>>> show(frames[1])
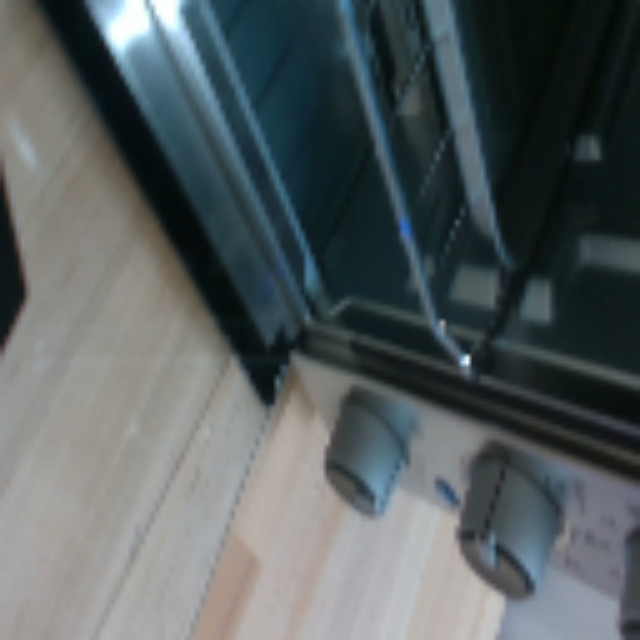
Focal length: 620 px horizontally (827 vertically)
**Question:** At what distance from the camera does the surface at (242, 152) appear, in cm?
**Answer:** 23.7 centimetres

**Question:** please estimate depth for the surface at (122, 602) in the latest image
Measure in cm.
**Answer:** 24.9 centimetres

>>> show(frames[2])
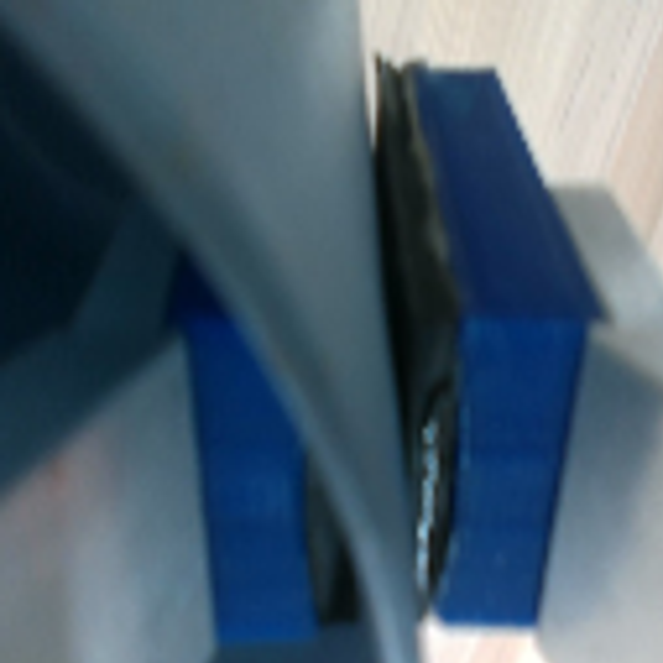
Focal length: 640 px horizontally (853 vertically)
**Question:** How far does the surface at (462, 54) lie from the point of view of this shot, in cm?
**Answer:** 27.3 centimetres

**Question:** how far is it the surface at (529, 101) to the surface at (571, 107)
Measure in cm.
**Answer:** 1.8 centimetres

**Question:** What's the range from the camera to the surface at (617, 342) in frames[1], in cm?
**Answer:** 21.0 centimetres

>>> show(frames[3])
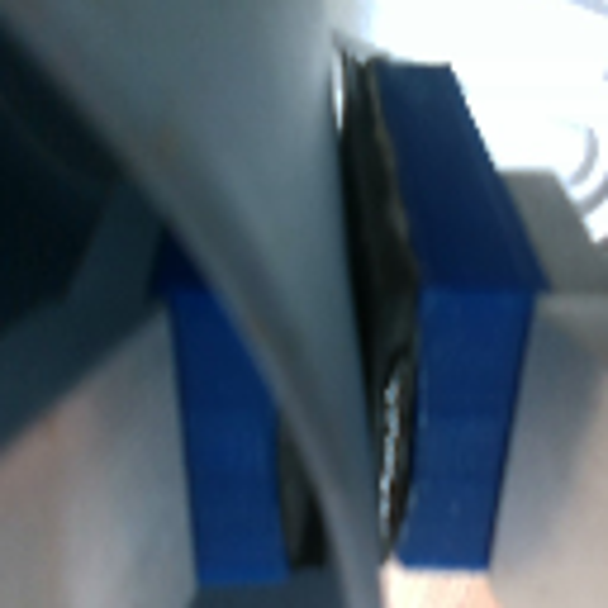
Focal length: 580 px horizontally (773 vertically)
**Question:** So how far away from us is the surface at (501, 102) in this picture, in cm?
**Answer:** 24.6 centimetres

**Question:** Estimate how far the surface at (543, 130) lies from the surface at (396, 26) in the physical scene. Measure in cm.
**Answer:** 7.2 centimetres

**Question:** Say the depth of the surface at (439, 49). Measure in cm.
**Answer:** 23.9 centimetres

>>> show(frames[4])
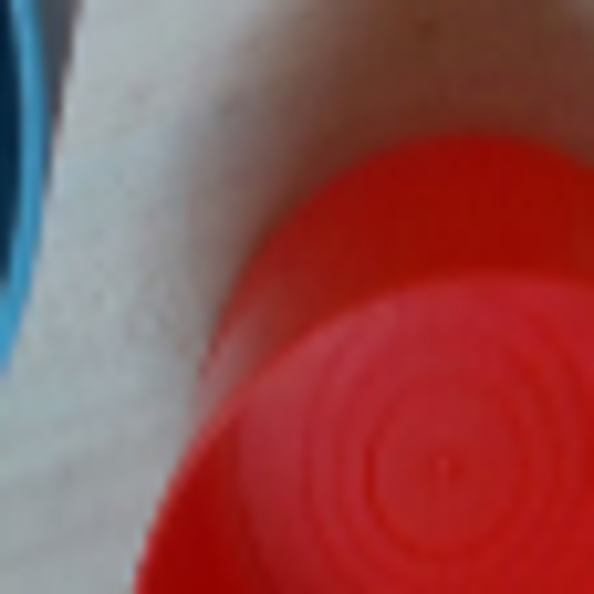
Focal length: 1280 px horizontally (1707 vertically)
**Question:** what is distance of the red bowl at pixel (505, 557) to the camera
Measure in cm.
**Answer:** 25.4 centimetres

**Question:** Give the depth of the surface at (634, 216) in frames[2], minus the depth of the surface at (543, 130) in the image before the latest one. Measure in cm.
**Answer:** 5.2 centimetres

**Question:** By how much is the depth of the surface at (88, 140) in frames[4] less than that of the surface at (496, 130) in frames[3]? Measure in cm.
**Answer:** 3.5 centimetres

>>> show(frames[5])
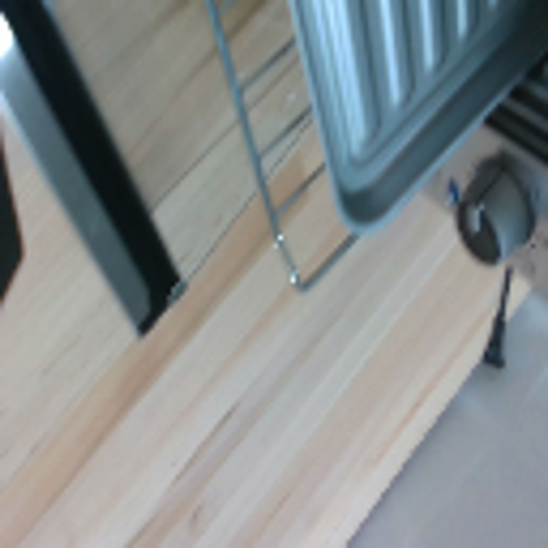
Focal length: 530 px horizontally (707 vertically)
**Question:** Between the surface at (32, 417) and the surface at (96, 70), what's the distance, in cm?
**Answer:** 15.7 centimetres

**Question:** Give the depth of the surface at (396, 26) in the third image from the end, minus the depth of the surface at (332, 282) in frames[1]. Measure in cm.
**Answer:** -4.1 centimetres

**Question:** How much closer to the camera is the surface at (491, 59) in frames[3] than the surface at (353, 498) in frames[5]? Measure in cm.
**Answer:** 36.5 centimetres

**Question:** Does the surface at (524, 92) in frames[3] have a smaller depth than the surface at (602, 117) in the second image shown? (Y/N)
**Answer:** Y

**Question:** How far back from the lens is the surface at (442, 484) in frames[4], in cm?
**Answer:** 24.7 centimetres

